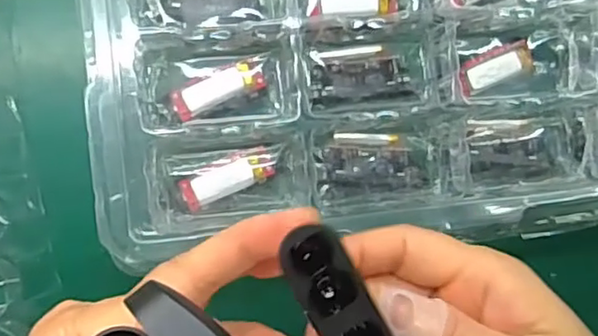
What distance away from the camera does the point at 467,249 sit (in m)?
0.226

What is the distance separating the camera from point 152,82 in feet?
0.933

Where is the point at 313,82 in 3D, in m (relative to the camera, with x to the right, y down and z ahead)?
(0.007, -0.043, 0.312)

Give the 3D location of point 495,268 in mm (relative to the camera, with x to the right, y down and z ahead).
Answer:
(71, 36, 221)

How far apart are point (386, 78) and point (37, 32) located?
6.99 inches

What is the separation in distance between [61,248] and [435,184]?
189mm

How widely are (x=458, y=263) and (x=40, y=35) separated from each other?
23.2 cm

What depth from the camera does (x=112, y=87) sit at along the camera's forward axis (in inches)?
9.98

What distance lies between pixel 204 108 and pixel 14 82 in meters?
0.098

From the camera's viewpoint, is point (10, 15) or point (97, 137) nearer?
point (97, 137)

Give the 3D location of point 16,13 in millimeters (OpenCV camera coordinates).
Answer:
(-139, -76, 309)

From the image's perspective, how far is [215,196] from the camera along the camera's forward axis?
0.294 meters

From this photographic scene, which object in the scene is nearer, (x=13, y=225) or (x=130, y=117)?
(x=130, y=117)

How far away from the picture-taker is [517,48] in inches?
12.37

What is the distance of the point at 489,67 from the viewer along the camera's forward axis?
0.311 meters

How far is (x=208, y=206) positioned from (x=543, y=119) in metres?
0.174

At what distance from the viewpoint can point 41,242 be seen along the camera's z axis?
1.009 ft

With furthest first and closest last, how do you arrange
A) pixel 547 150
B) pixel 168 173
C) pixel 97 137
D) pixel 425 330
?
pixel 547 150, pixel 168 173, pixel 97 137, pixel 425 330

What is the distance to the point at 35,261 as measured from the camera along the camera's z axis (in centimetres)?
30.5

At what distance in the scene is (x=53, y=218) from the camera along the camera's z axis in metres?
0.312

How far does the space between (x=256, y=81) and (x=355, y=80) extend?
0.052 m

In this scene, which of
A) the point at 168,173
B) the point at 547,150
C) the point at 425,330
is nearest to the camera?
the point at 425,330
